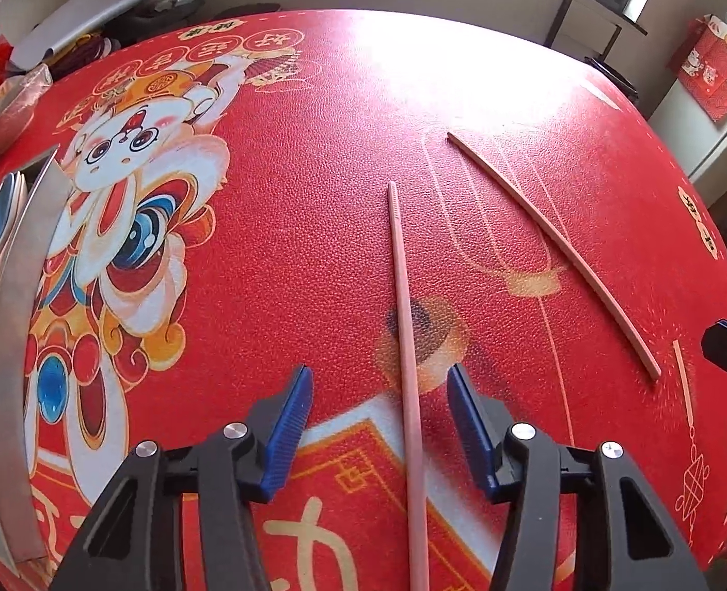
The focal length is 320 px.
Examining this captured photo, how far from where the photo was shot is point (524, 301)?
0.153m

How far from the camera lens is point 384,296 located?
14.8 centimetres

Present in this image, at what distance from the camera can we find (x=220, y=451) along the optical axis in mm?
69

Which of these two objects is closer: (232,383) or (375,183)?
(232,383)

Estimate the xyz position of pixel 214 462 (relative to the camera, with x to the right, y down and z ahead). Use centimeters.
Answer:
(-3.8, 4.2, 6.5)

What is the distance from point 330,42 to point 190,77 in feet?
0.501

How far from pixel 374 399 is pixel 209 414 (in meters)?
0.071

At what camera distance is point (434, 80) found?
0.241 metres

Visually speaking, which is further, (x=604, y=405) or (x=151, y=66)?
(x=151, y=66)

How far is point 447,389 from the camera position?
0.391ft

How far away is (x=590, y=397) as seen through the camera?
133mm

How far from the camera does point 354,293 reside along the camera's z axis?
0.147 metres

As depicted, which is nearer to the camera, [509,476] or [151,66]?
[509,476]

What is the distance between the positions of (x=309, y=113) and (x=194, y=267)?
138 mm

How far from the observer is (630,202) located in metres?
0.206

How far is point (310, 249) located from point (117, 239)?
0.124 m

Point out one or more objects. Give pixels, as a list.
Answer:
- metal tray [14,358]
- white cabinet [689,127]

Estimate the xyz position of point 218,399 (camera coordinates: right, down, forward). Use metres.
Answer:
(-0.062, 0.045, 0.122)
